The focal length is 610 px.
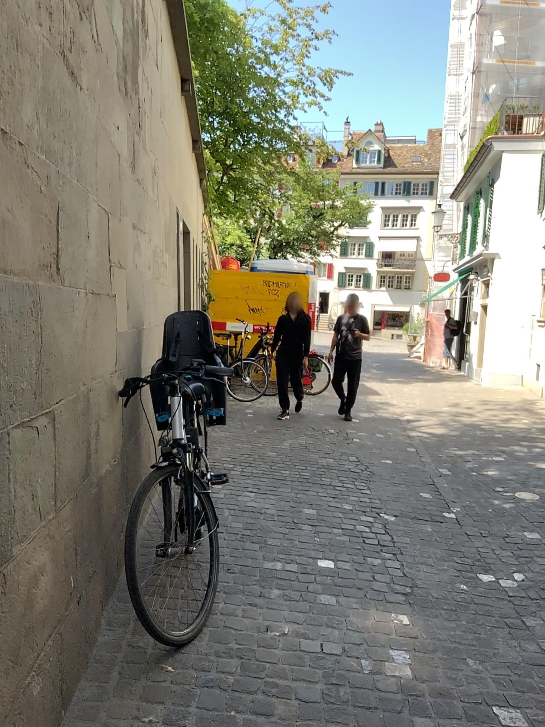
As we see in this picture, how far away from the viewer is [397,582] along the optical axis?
318 cm

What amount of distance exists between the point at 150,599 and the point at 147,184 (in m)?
2.61

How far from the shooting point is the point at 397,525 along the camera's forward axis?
4.08 metres

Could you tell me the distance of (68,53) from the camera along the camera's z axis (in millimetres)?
1942

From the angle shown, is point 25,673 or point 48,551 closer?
point 25,673

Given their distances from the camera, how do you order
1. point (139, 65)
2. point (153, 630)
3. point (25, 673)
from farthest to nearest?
point (139, 65), point (153, 630), point (25, 673)

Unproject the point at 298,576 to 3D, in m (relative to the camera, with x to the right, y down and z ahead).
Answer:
(0.13, 1.11, 3.13)

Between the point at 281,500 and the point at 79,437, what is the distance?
254 centimetres

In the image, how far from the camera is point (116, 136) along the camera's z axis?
2803 millimetres

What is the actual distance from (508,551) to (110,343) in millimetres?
2718

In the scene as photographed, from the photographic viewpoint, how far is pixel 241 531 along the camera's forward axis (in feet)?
12.2

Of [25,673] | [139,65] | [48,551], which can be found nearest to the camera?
[25,673]

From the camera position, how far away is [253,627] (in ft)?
8.44

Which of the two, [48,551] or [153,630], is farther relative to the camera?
[153,630]

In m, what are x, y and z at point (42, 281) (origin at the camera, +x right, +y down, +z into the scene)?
(-0.65, -0.22, 1.70)

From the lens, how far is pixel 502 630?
2777mm

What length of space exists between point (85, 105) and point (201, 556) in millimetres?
2223

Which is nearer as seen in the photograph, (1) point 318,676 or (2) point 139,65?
(1) point 318,676

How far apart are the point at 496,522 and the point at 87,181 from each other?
11.5 ft

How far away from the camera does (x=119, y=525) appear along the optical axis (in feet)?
9.38

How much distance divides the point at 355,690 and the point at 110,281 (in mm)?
1922

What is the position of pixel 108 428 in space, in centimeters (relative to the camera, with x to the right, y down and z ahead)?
(-71, 29, 261)

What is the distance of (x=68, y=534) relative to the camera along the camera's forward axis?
1974mm
